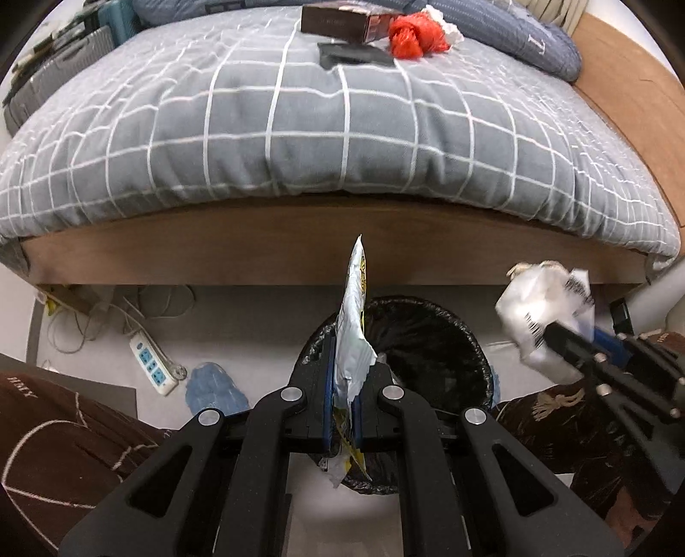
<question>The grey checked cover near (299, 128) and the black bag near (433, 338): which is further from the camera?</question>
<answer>the black bag</answer>
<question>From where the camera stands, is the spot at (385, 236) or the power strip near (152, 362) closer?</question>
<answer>the spot at (385, 236)</answer>
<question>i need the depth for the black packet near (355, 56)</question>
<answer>approx. 15.2 cm</answer>
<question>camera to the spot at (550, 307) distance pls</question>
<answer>approx. 12.9 cm</answer>
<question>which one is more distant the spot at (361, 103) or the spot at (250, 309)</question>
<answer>the spot at (250, 309)</answer>
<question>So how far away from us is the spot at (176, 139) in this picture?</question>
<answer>approx. 13.6 cm</answer>
